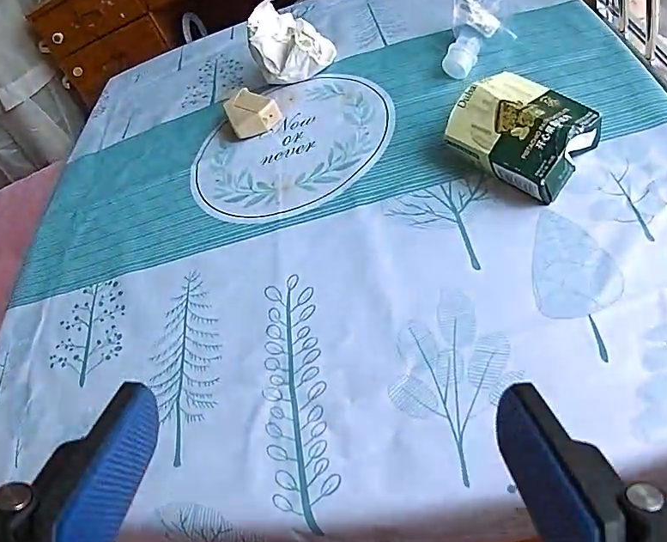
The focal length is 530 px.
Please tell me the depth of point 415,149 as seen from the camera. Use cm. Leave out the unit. 41.8
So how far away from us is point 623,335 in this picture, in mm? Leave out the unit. 270
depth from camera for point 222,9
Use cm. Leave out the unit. 139.2
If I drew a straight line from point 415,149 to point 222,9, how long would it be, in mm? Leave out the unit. 1247
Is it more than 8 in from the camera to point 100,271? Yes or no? yes
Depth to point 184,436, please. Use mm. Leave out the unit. 327
